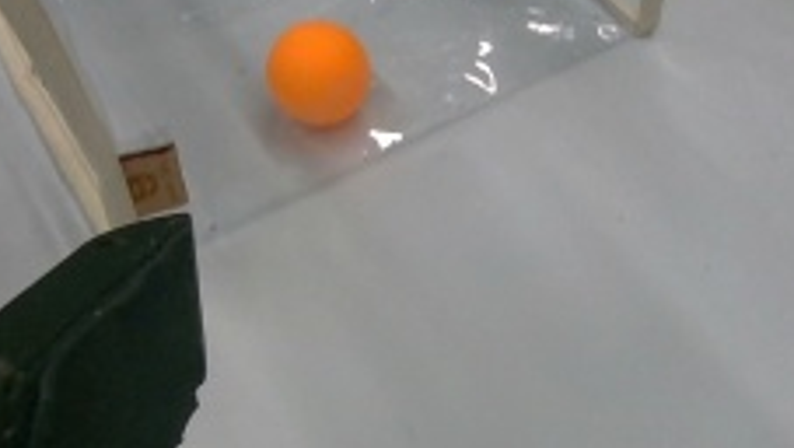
### Distance of the small tan label seen at (148, 166) from the lens?
23.2 centimetres

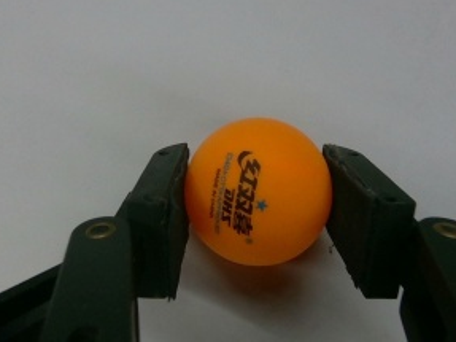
### Distance of the orange ball seen at (258, 186) from the lens?
6.6 centimetres

